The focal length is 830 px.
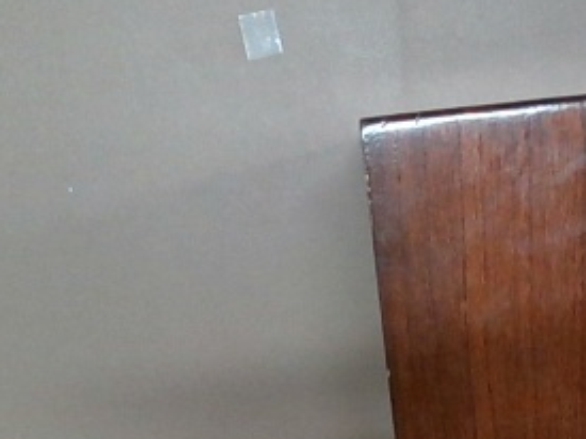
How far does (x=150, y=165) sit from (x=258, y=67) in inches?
3.90

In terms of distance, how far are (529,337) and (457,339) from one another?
1.29 inches

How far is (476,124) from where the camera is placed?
357mm

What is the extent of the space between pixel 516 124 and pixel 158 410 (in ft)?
1.151

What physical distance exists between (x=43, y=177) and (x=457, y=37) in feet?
0.970

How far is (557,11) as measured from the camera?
0.554m

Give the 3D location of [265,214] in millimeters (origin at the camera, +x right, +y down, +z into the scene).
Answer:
(-18, -3, 577)

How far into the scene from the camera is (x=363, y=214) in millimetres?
571

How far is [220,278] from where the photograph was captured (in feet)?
1.908

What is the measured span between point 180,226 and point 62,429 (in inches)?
6.67

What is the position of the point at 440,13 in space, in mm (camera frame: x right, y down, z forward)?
(99, -136, 561)

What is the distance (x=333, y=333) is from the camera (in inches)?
22.71

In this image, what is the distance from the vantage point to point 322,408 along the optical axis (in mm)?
580

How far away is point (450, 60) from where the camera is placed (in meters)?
0.562

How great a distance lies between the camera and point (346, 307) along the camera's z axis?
575mm

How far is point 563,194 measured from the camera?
35.5 centimetres

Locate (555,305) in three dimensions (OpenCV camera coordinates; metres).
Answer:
(0.117, 0.038, 0.357)

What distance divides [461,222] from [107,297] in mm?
310
